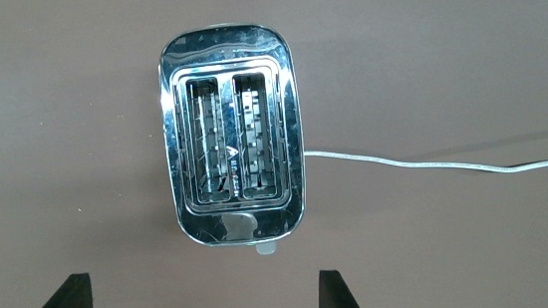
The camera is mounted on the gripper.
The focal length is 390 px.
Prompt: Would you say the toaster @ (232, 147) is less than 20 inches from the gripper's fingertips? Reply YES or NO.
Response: YES

